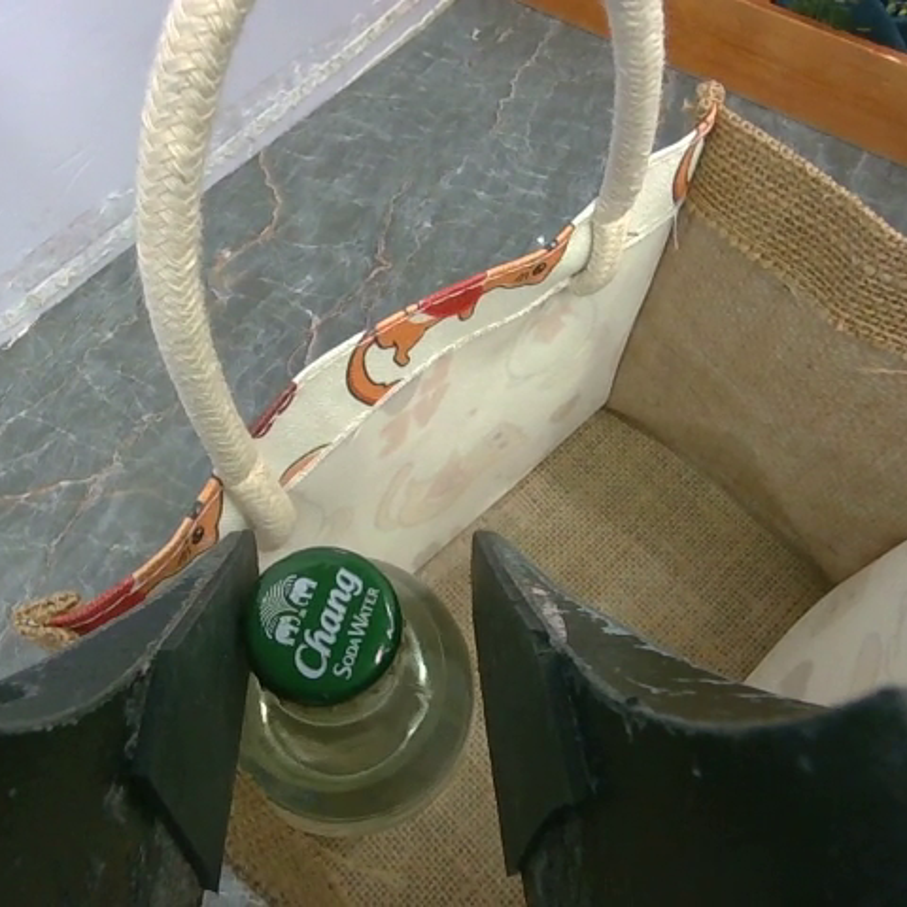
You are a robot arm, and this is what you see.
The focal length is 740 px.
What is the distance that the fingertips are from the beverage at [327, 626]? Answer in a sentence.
Distance is 28 millimeters.
